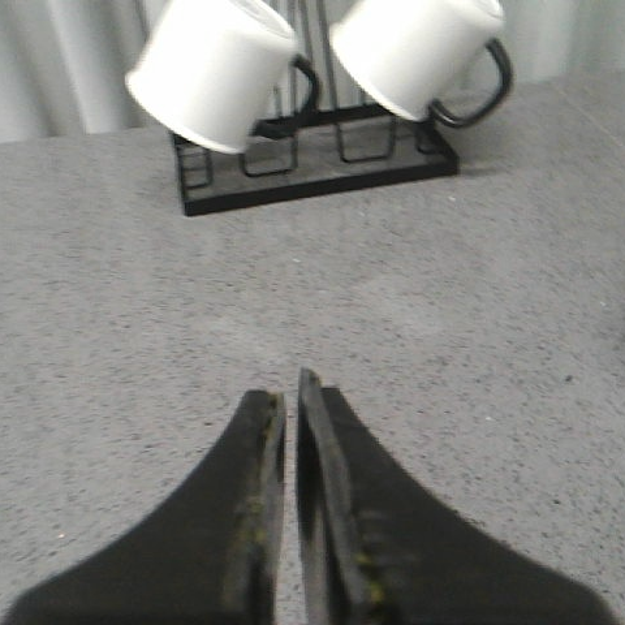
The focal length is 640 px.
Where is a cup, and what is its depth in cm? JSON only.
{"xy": [211, 65], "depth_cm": 40.7}
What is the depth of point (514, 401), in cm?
33.7
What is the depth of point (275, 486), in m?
0.100
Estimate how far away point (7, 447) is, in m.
0.337
